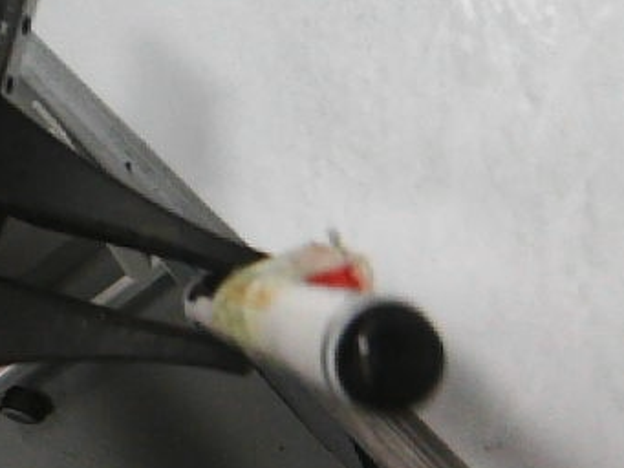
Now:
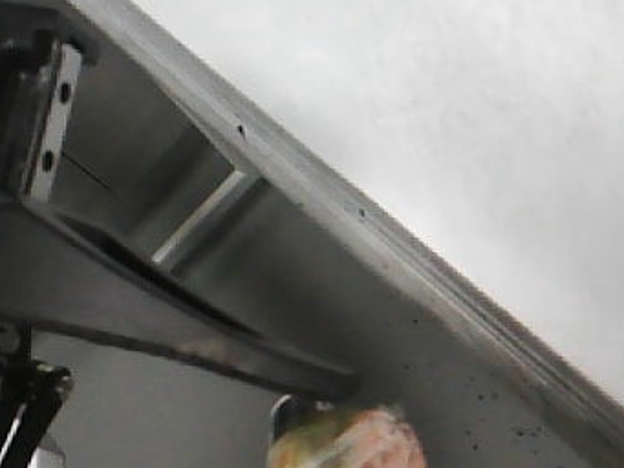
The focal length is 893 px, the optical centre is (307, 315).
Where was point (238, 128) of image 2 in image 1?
[126, 164]
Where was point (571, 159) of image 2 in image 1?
[419, 208]
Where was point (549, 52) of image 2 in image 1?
[410, 110]
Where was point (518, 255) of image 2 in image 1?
hidden
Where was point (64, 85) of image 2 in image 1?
moved
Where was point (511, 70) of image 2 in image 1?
[376, 125]
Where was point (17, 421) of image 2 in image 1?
moved
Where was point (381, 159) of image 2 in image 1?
[254, 203]
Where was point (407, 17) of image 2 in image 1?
[292, 73]
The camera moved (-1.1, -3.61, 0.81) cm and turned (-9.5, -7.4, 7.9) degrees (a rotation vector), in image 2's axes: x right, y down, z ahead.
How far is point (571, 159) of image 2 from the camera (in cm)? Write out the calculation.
In image 1: (419, 208)
Lens distortion: small
Corrected for the turn = (419, 208) rotated by (9.5, 7.4, -7.9) degrees = (517, 25)
Shift in y = 25 - 159 = -134 px
Pixels from centre = 25 - 315 = -290 px
Depth = (focal length * move down - pixels from centre * move ahead) / shift = (893 * (-3.61) - (-290) * 0.81) / (-134) = (-3223.73 - (-234.9)) / (-134) = -2988.83 / (-134) = 22.3 cm
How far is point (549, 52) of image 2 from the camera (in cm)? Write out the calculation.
In image 1: (410, 110)
Lens distortion: small
Corrected for the turn = (410, 110) rotated by (9.5, 7.4, -7.9) degrees = (496, -82)
Shift in y = -82 - 52 = -134 px
Pixels from centre = -82 - 315 = -397 px
Depth = (focal length * move down - pixels from centre * move ahead) / shift = (893 * (-3.61) - (-397) * 0.81) / (-134) = (-3223.73 - (-321.57)) / (-134) = -2902.16 / (-134) = 21.7 cm
